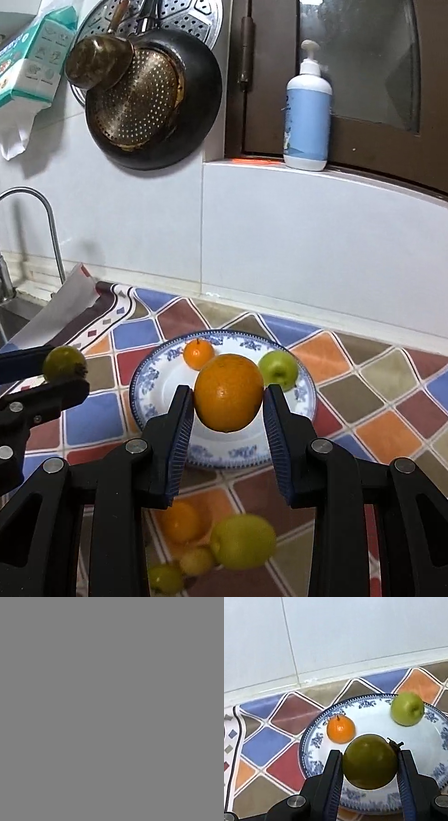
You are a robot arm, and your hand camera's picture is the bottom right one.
Query: What distance is the blue-patterned plate located at (444, 743) from the camera at? (in centimeters) Round it.
Result: 31 cm
Query: How wide does the hand have to open to take the green apple located at (407, 708)? (in centimeters) Round it.
Result: 5 cm
Query: Measure the dark green fruit located at (371, 761) to the blue-patterned plate located at (444, 743), straight line. (in centimeters) Round it.
Result: 23 cm
Query: Depth-wise, the green apple located at (407, 708) or the dark green fruit located at (371, 761): which comes first?
Result: the dark green fruit
Query: Do you know how wide the small mandarin located at (340, 730) is? (in centimeters) Round it.
Result: 4 cm
Query: If I'm looking through this camera, how far away is the small mandarin located at (340, 730)? (in centimeters) Round it.
Result: 32 cm
Query: Can the hand, opened 4 cm, get around the dark green fruit located at (371, 761)? (yes/no)
Result: yes
Query: The green apple located at (407, 708) to the small mandarin located at (340, 730), how far? (in centimeters) Round it.
Result: 10 cm
